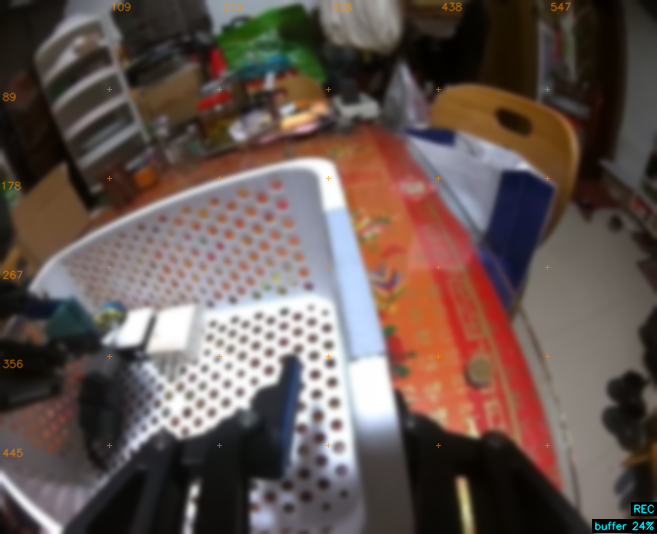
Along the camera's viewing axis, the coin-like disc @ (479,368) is 18.4 cm out.
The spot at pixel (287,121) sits 60.4 cm from the camera.
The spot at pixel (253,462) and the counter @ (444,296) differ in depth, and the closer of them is the spot at pixel (253,462).
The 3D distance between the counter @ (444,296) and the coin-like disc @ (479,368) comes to 7.6 cm.
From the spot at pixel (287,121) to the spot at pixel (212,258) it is 51.9 cm.
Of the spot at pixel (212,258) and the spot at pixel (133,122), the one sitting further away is the spot at pixel (133,122).
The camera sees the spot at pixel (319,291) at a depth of 23.2 cm.
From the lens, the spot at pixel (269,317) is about 23.0 cm away.
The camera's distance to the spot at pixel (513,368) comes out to 17.9 cm.
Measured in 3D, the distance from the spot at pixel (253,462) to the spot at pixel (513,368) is 20.4 cm.
